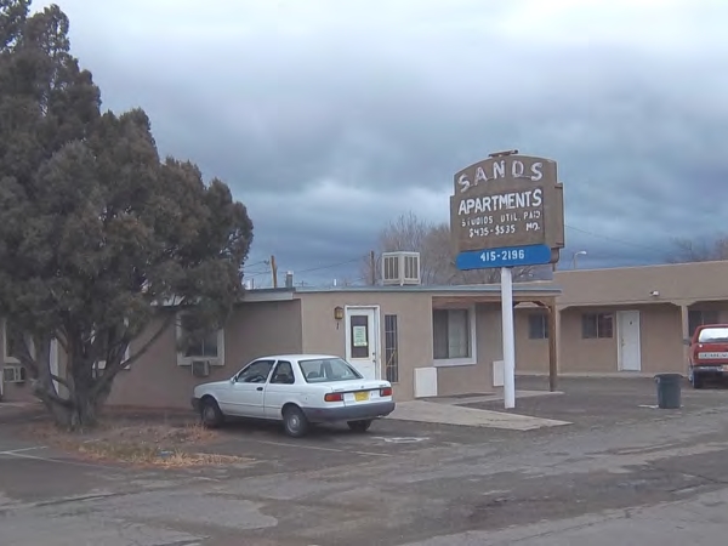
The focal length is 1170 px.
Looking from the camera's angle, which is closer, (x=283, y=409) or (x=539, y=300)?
(x=283, y=409)

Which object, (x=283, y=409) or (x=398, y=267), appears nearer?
(x=283, y=409)

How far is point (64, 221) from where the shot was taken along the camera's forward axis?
19.2 meters

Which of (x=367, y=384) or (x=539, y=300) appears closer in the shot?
(x=367, y=384)

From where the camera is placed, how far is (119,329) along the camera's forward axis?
829 inches

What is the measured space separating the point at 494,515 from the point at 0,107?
12603 mm

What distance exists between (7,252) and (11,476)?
4.68m

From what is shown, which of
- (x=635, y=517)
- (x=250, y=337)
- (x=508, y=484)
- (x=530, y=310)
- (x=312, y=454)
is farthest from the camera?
(x=530, y=310)

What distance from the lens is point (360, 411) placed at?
1952 centimetres

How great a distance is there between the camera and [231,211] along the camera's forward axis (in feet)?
71.6

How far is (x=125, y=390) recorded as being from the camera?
28.0 metres

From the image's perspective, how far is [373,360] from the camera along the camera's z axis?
25485mm

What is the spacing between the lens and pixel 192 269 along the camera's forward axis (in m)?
20.6

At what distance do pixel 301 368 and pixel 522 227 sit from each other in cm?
670

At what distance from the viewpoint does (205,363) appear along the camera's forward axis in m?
25.9

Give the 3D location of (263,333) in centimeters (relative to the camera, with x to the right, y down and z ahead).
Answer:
(-213, 128, 2498)

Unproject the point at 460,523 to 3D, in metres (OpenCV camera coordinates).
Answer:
(0.92, 2.38, 11.09)

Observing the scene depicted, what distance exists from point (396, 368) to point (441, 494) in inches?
509

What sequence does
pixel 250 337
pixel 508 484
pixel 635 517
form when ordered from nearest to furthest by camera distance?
pixel 635 517, pixel 508 484, pixel 250 337

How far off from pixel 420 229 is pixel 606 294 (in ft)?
74.0

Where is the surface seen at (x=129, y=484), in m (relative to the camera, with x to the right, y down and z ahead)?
(-2.95, 2.67, 14.81)

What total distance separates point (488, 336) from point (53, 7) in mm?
13155

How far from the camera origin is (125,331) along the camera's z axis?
67.4 feet
